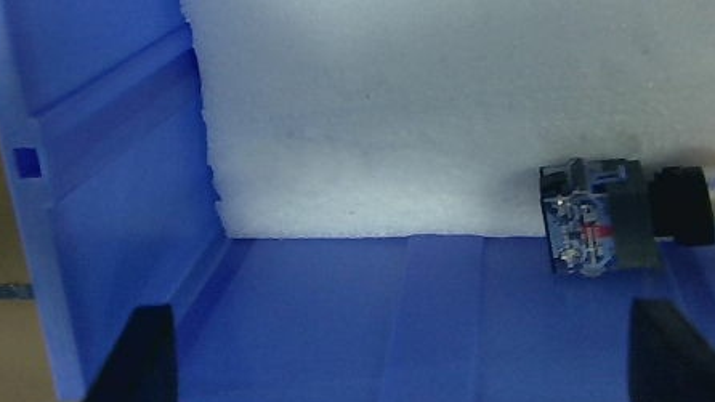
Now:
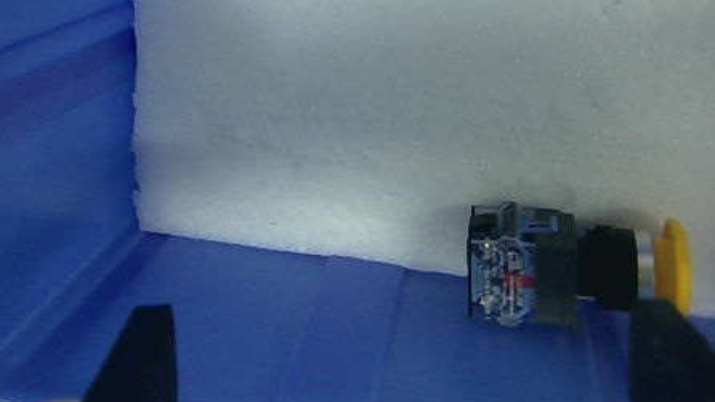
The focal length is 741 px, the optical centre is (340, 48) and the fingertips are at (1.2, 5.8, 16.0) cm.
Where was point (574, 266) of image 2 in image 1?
[648, 210]
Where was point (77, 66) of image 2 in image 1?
[150, 91]
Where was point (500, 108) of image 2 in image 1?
[553, 69]
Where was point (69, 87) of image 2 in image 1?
[146, 112]
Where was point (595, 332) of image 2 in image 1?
[678, 269]
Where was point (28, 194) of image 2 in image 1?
[123, 217]
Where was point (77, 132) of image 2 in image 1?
[158, 153]
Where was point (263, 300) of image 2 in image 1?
[355, 285]
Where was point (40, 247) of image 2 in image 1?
[142, 265]
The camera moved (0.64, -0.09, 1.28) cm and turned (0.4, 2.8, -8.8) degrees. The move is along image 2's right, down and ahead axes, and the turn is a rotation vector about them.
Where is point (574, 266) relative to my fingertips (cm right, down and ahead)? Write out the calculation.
Match in image 1: (648, 210)
Lens distortion: small, but the shift is too small to rely on once the turn is undone
Depth ~ 26.8 cm
Right of the camera = (x - centre x) * depth / focal length = (574 - 340) * 26.8 / 741 = 8.5 cm
Down from the camera = (y - centre y) * depth / focal length = (266 - 48) * 26.8 / 741 = 7.9 cm
From the fingertips = (right, down, depth) - fingertips = (8.5, 7.9, 26.8) - (1.2, 5.8, 16.0) = (7.3, 2.1, 10.8) cm
Between the fingers? no
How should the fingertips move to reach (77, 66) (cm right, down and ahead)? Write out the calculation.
Match in image 1: (150, 91)
Lens distortion: small
Without the rotation = (150, 91) rotated by (-0.4, -2.8, 8.8) degrees = (106, 64)
Shift in x = 106 - 77 = 29 px
Pixels from centre = 106 - 340 = -234 px
Depth = (focal length * move right - pixels from centre * move ahead) / shift = (741 * 0.64 - (-234) * 1.28) / 29 = (474.24 - (-299.52)) / 29 = 773.76 / 29 = 26.7 cm
Right of the camera = (x - centre x) * depth / focal length = (77 - 340) * 26.7 / 741 = -9.5 cm
Down from the camera = (y - centre y) * depth / focal length = (66 - 48) * 26.7 / 741 = 0.6 cm
From the fingertips = (right, down, depth) - fingertips = (-9.5, 0.6, 26.7) - (1.2, 5.8, 16.0) = (-10.7, -5.2, 10.7) cm
Between the fingers? no
